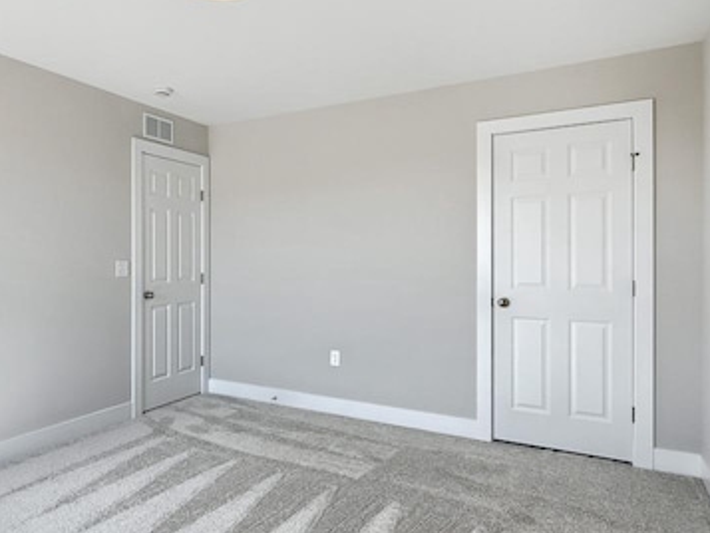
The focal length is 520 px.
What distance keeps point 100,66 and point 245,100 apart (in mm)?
1150

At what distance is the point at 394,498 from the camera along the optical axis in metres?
2.77

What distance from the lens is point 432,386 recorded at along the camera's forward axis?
155 inches

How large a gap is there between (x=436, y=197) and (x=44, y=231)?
2703 millimetres

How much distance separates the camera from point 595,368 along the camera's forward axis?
359 centimetres

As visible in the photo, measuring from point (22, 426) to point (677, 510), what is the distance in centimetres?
359

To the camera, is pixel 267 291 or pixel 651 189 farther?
pixel 267 291

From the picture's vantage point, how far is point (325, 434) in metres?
3.68

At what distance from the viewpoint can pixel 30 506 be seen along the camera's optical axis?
229 centimetres

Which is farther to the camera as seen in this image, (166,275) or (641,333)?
(166,275)

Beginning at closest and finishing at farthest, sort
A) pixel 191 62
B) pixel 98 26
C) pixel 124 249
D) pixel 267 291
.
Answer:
pixel 98 26, pixel 191 62, pixel 124 249, pixel 267 291

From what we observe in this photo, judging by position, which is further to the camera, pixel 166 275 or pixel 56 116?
pixel 166 275

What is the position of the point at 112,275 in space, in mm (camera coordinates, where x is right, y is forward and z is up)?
(-1804, 3595, -66)

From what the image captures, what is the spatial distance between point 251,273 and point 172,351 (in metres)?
0.95

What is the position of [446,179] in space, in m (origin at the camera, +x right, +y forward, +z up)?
(0.59, 3.89, 0.61)

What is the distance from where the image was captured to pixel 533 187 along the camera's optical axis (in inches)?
145

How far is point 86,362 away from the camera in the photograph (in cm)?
338

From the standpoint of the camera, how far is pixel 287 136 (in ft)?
14.3

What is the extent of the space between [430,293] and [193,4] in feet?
8.05

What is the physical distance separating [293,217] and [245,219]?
1.53 feet

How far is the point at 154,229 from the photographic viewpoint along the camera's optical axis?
3.98 m

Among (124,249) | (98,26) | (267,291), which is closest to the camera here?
(98,26)

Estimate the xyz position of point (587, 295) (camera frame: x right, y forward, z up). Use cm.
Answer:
(138, 360, -18)
